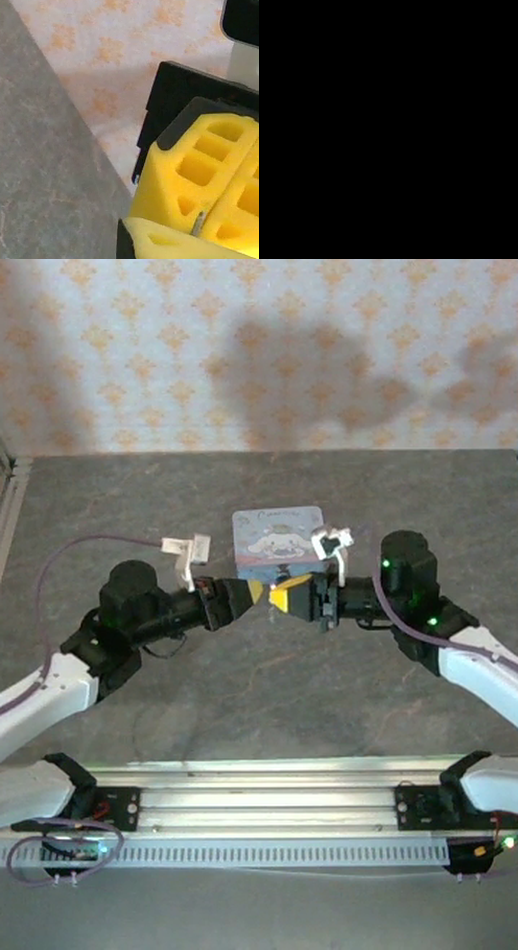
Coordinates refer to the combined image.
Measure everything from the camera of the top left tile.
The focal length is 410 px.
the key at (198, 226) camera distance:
11.4 cm.
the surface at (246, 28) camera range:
16.0 cm.
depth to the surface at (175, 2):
68.3 cm.
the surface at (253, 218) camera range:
11.8 cm.
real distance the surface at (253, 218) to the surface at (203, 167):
2.1 cm.
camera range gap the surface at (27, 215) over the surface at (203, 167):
34.7 cm.
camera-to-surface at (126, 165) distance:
77.6 cm.
